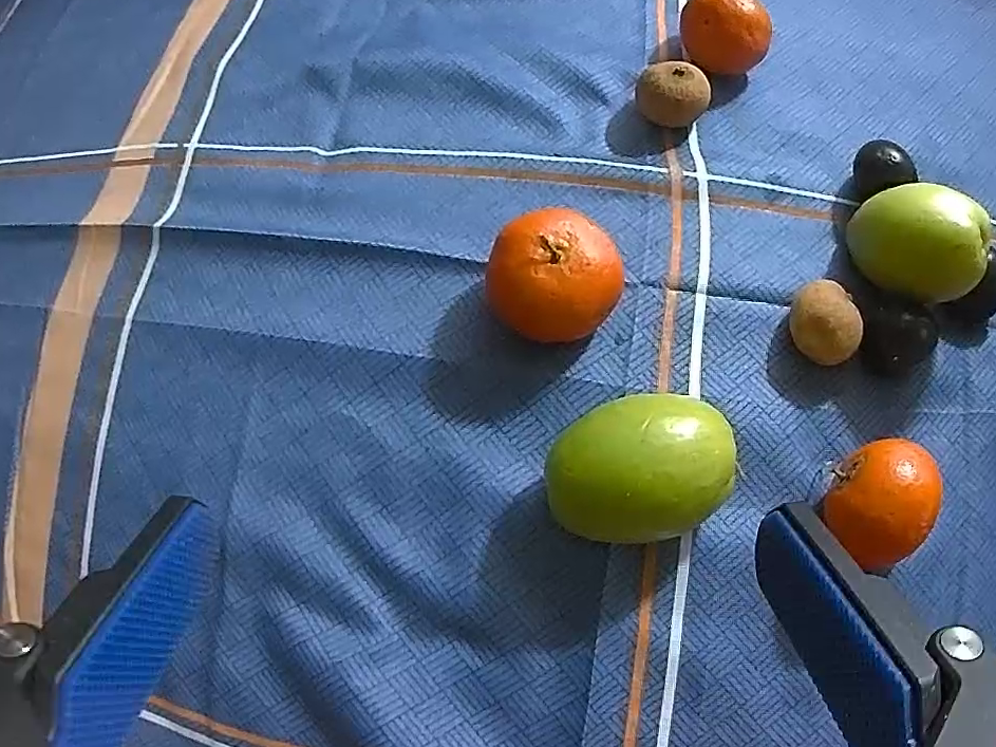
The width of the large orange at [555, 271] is 4 centimeters.
